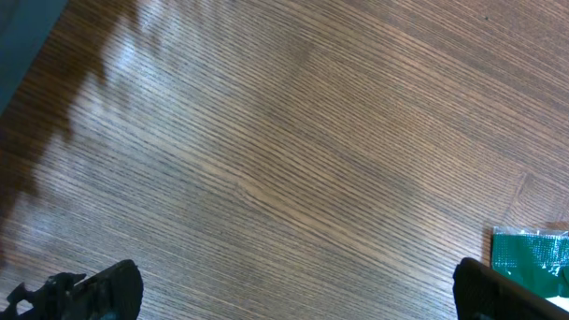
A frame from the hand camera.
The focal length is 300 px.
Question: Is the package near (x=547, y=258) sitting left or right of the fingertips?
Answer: Right!

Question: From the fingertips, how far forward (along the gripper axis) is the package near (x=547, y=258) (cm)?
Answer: 8.4 cm forward.

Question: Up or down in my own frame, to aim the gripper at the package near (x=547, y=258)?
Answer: Down.

